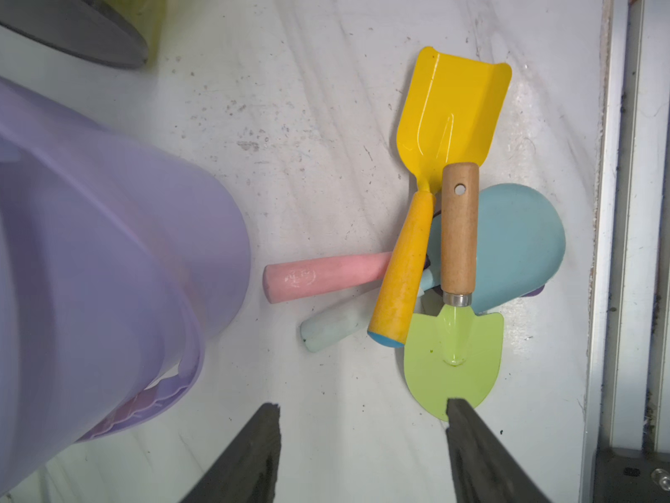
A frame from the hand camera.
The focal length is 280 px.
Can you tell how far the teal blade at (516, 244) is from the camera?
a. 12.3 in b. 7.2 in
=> b
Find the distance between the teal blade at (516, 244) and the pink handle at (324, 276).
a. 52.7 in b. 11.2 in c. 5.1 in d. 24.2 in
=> c
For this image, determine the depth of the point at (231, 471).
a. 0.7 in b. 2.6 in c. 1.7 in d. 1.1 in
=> b
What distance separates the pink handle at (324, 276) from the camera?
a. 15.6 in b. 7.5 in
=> b
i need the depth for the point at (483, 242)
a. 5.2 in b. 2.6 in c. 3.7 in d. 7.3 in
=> d
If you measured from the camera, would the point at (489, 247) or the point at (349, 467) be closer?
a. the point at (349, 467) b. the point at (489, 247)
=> b
